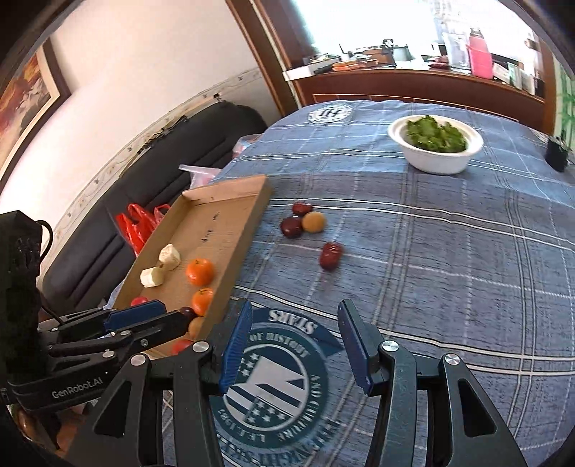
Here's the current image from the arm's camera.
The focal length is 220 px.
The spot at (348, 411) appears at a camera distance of 0.132 meters.
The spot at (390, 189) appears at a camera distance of 0.269 meters.
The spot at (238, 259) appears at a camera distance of 0.256 meters.
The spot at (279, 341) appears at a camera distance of 0.192 meters.
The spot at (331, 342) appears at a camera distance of 0.176 meters.
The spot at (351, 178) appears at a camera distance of 0.297 meters.
